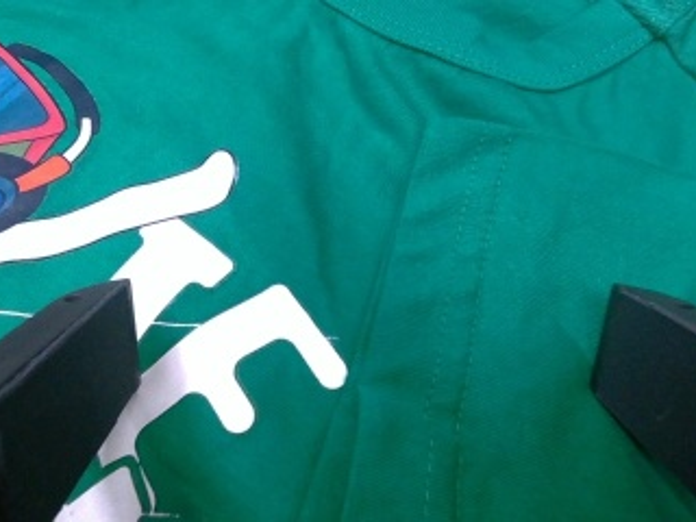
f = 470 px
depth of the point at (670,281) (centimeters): 9.5
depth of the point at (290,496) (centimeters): 7.4
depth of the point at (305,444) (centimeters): 7.8
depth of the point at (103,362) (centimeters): 6.9
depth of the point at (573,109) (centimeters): 11.6
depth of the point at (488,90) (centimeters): 11.8
